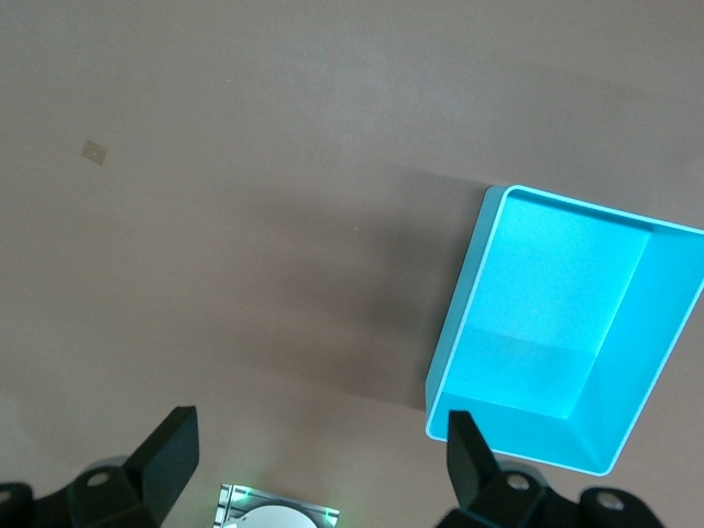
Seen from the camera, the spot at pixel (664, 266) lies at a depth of 50 centimeters.
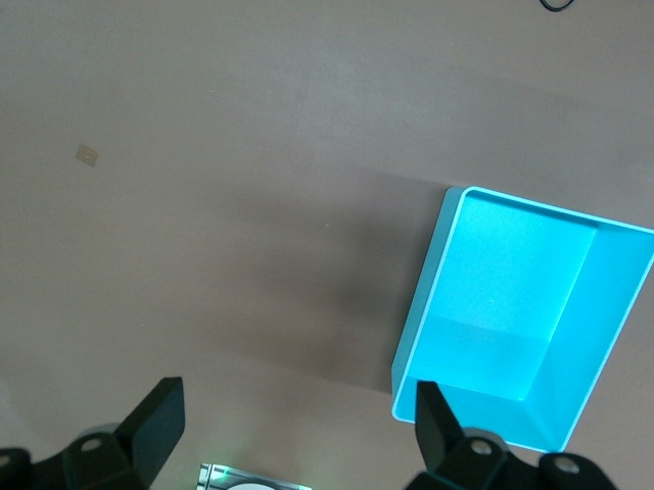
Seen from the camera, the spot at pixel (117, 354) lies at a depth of 63 centimeters.
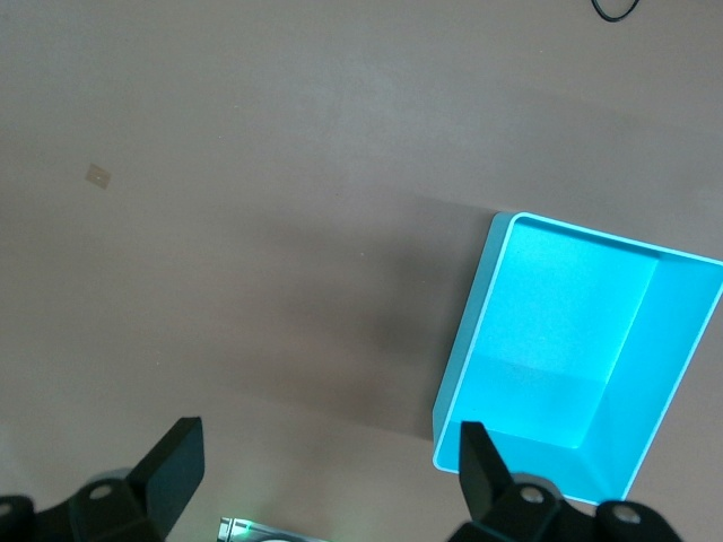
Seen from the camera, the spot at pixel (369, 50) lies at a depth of 51 centimeters.
